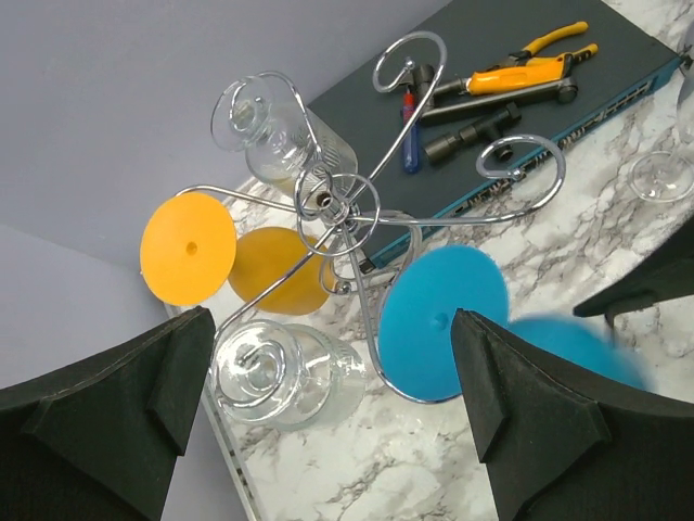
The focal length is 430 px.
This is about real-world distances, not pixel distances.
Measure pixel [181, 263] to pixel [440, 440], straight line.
37.4 centimeters.
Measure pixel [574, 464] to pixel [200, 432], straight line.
62.2 centimeters.
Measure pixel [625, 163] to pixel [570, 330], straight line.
39.3 centimeters.
